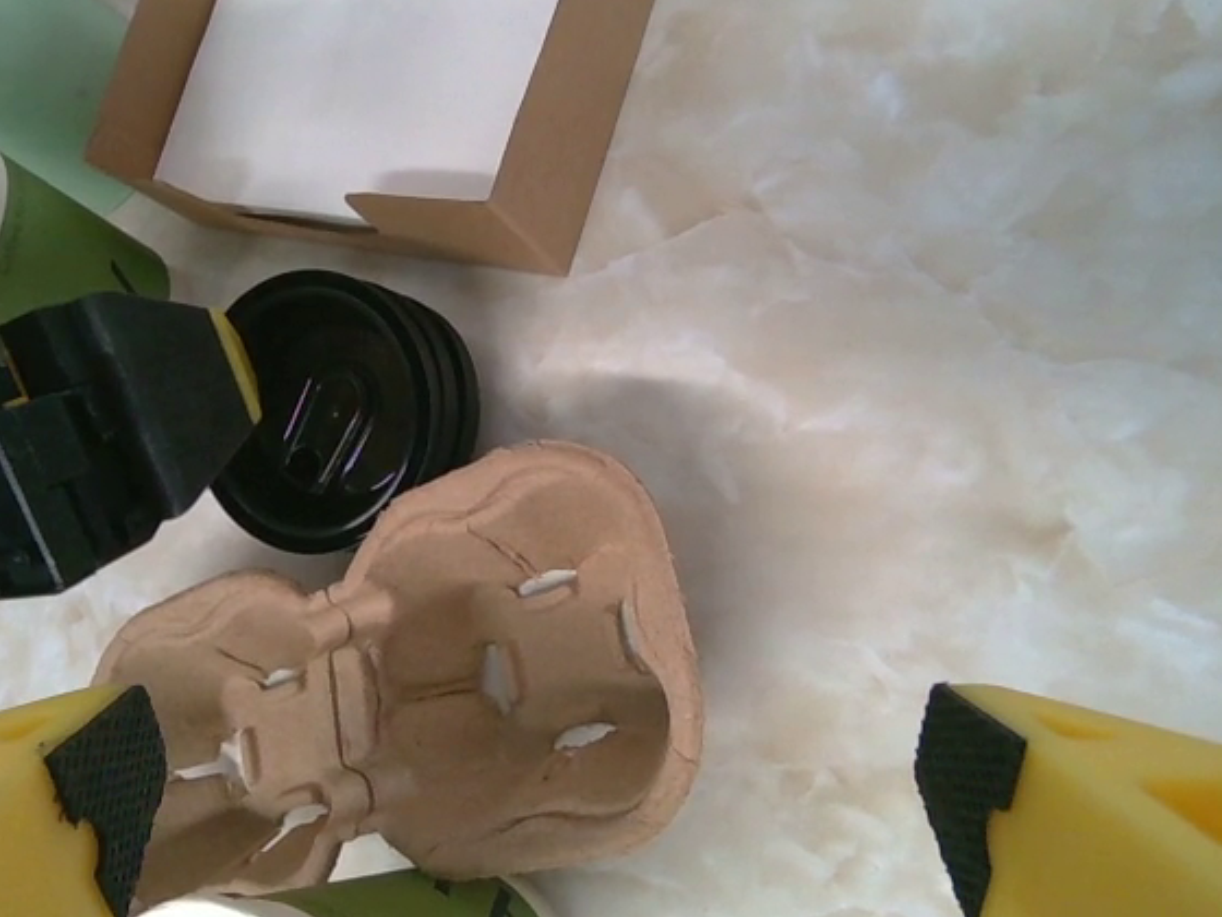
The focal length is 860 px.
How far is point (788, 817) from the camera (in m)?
0.227
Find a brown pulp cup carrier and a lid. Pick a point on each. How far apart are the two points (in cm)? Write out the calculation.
Brown pulp cup carrier: at (481, 701), depth: about 27.0 cm
Lid: at (345, 363), depth: about 29.7 cm
Offset across the image: about 11.8 cm
Depth offset = 29.7 - 27.0 = 2.7 cm
Distance = sqrt(offset across the image^2 + depth offset^2) = sqrt(11.8^2 + 2.7^2) = 12.1 cm
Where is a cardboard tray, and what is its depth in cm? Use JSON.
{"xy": [524, 230], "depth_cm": 27.1}
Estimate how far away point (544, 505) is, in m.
0.244
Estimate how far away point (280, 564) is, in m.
0.325
